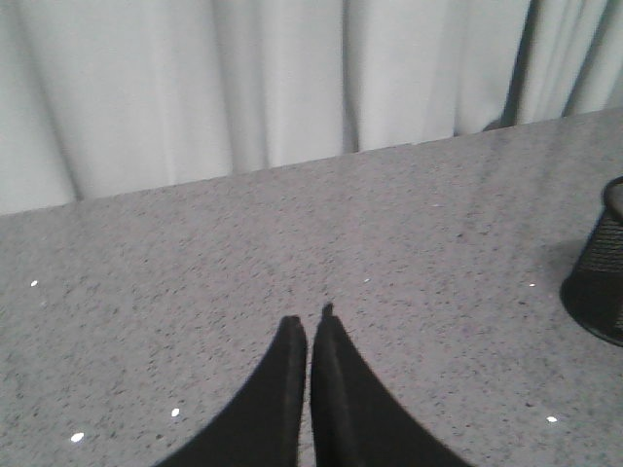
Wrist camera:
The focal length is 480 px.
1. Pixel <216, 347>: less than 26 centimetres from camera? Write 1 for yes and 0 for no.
0
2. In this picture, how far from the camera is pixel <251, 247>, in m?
0.428
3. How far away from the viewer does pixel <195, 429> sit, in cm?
29.3
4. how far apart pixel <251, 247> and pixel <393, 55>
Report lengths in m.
0.258
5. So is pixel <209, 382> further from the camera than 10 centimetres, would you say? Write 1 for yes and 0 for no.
1
